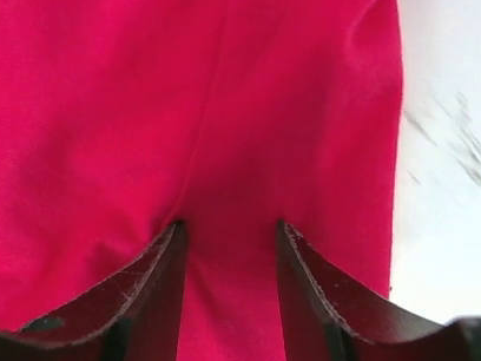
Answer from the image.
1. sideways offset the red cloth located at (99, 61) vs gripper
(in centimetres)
left: 3.8 centimetres
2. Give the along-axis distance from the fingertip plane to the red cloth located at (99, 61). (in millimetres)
32 millimetres
